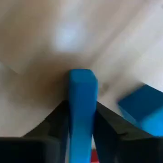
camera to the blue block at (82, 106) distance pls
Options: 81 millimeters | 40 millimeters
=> 81 millimeters
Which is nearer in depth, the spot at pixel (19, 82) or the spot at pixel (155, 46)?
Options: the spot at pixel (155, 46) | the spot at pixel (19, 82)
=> the spot at pixel (19, 82)
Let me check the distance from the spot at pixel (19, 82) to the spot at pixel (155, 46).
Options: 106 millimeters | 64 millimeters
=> 106 millimeters
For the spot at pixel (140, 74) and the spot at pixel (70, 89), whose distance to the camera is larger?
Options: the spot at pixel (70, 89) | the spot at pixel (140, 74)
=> the spot at pixel (140, 74)
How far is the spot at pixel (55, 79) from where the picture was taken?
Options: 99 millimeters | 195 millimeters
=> 99 millimeters
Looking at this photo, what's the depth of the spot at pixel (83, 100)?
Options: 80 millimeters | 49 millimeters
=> 80 millimeters
